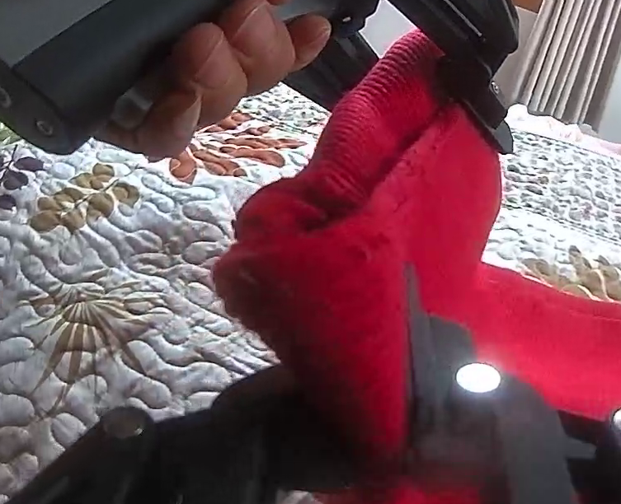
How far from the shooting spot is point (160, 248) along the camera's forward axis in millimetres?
355

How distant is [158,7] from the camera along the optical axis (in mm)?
103

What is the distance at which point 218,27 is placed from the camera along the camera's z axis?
0.115 m

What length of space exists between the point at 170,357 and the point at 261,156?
237 millimetres

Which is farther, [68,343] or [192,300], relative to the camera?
[192,300]

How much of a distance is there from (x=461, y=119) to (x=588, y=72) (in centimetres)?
181.9

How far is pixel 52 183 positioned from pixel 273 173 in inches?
7.66

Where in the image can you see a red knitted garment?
[620, 360]

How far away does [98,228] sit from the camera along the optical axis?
0.349 metres

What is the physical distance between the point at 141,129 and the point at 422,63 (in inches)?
4.46

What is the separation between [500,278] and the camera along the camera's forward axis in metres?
0.361

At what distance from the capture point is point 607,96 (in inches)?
64.18

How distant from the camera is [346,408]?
7.4 centimetres

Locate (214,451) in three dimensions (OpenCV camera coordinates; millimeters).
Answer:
(-15, 30, 69)

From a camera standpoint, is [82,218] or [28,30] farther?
[82,218]

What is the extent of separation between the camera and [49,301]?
30.0 centimetres

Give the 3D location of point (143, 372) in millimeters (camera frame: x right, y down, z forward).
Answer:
(-97, 73, 279)

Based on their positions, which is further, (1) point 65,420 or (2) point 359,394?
(1) point 65,420
